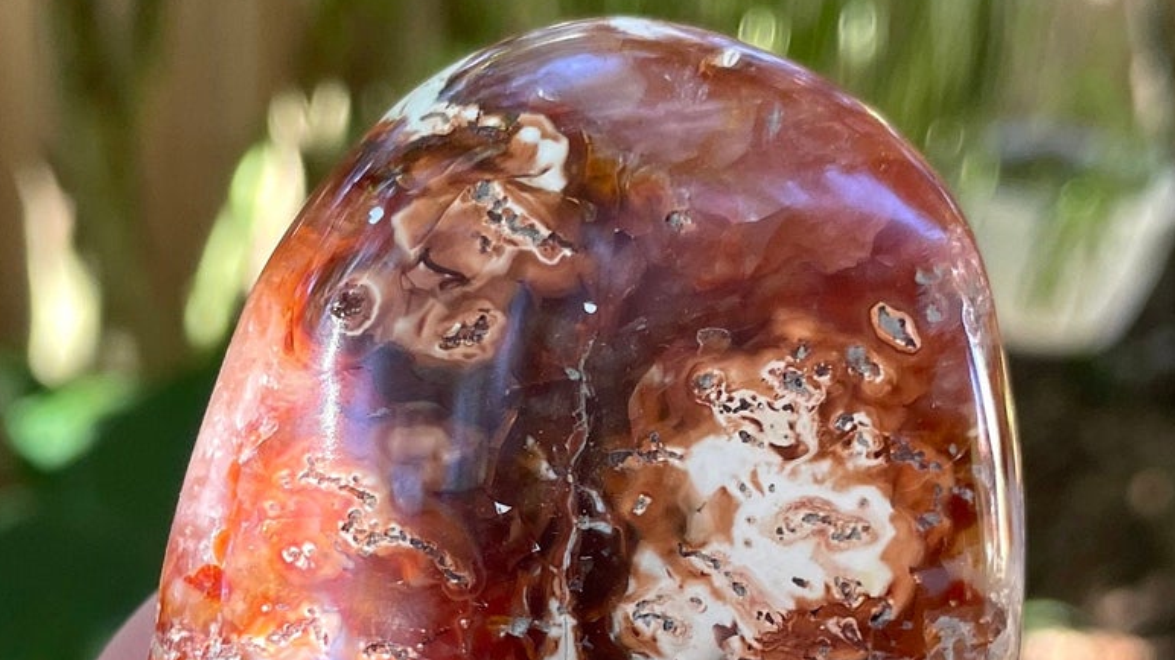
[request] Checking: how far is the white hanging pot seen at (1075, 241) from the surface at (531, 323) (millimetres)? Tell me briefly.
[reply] They're about 771 millimeters apart.
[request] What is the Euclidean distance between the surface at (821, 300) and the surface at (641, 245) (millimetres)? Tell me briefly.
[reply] That's roughly 57 millimeters.
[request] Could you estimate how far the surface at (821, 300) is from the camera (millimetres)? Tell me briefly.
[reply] The camera is 997 millimeters from the surface at (821, 300).
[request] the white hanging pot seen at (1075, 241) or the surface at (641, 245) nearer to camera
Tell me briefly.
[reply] I'd say the surface at (641, 245).
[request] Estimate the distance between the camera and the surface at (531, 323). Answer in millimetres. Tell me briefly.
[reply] Maybe 990 millimeters.
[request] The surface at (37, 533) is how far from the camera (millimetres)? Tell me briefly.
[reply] The surface at (37, 533) sits about 1465 millimeters away.
